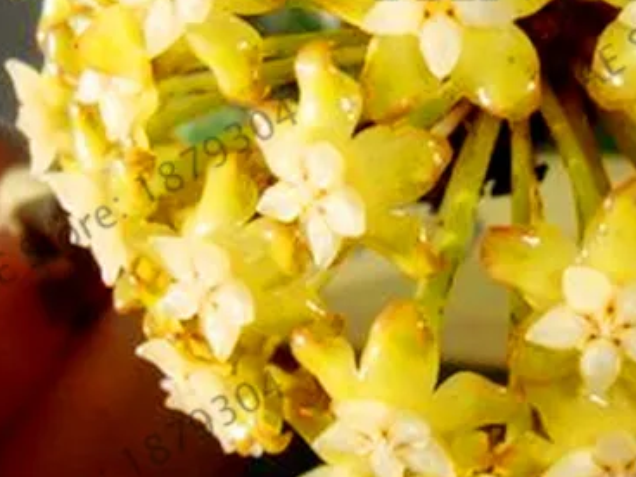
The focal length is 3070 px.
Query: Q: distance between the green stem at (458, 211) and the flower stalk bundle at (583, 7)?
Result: 0.015 metres
